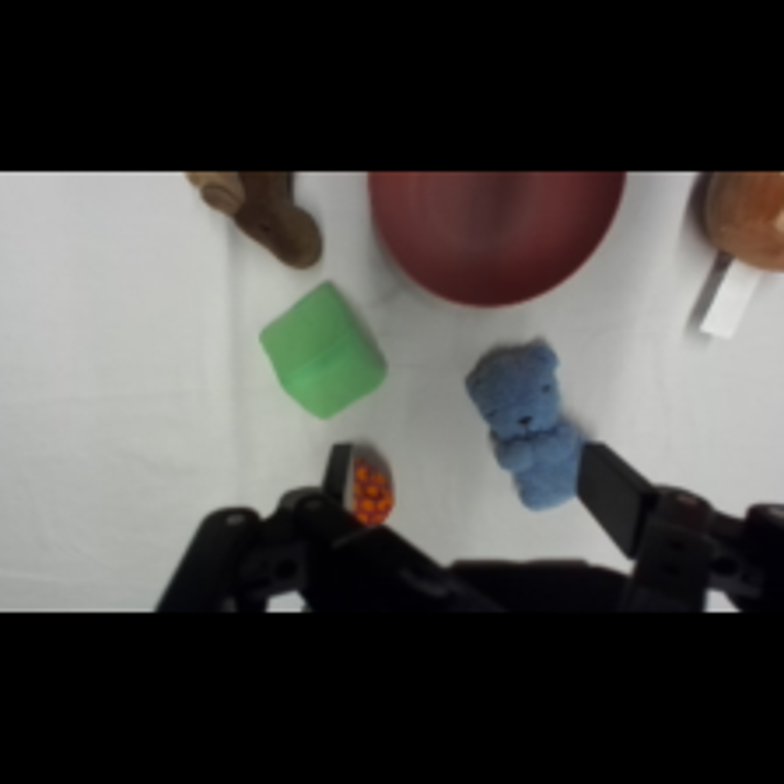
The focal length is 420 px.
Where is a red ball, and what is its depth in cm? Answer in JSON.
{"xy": [372, 491], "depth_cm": 37.0}
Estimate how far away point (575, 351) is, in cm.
38.0
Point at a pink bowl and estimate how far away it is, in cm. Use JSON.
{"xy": [495, 229], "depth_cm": 34.5}
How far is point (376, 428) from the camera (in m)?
0.404
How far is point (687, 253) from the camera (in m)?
0.355
